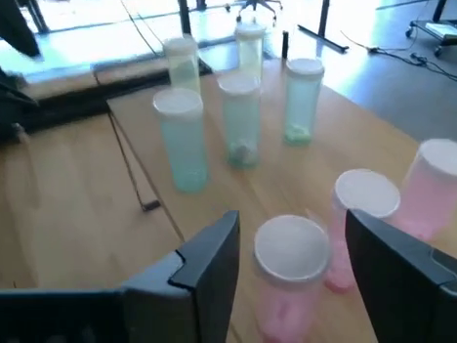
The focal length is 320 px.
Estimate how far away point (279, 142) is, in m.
0.249
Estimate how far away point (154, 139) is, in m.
0.246
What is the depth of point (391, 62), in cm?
271.1
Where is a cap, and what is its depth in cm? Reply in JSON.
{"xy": [178, 104], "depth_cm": 17.1}
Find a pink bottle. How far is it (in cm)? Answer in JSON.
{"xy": [364, 191], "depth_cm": 13.5}
